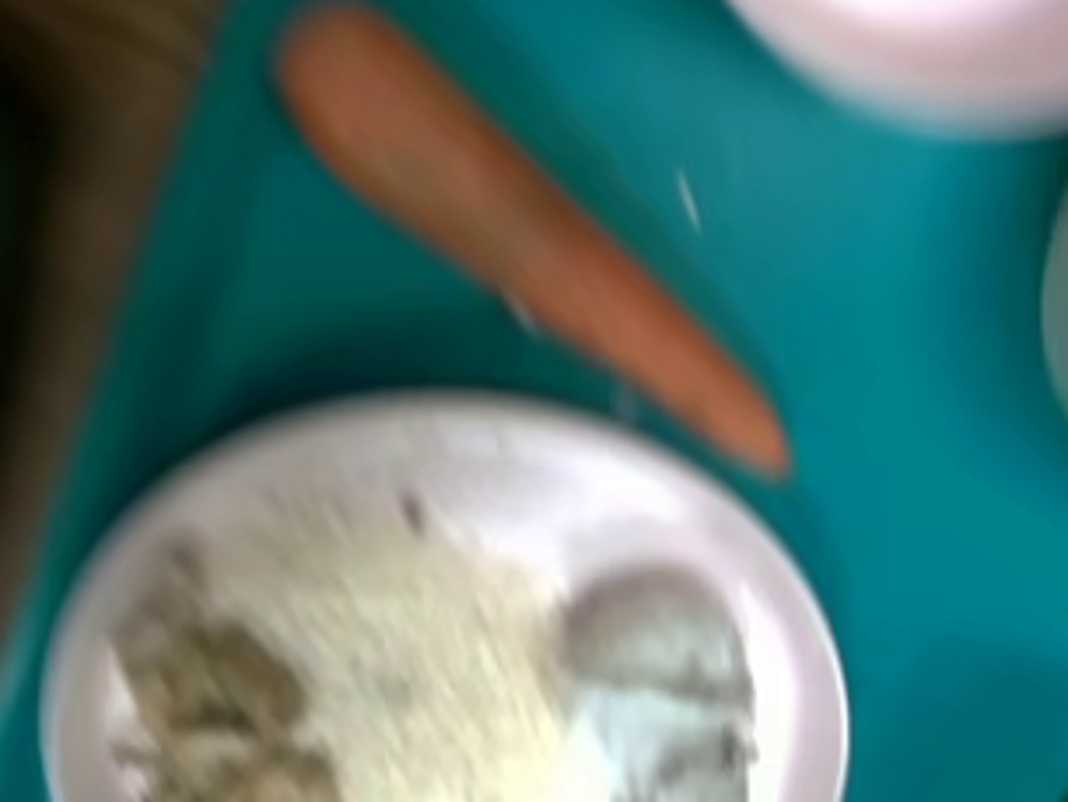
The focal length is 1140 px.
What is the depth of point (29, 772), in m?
0.280
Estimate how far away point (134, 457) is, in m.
0.247
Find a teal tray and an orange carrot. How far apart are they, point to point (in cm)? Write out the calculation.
Teal tray: at (863, 253), depth ≈ 24.4 cm
Orange carrot: at (393, 127), depth ≈ 20.1 cm
Difference across the image ≈ 9.3 cm
Depth difference = 24.4 − 20.1 = 4.3 cm
Distance = √(difference across the image² + depth difference²) = √(9.3² + 4.3²) = 10.2 cm
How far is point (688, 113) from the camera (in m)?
0.229
